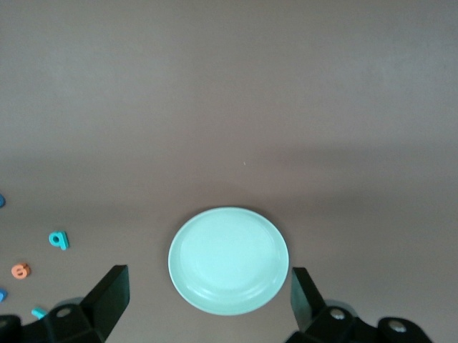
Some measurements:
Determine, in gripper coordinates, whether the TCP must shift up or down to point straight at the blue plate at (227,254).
Move the gripper down.
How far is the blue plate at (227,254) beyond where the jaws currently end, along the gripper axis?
29.9 cm along the approach axis.
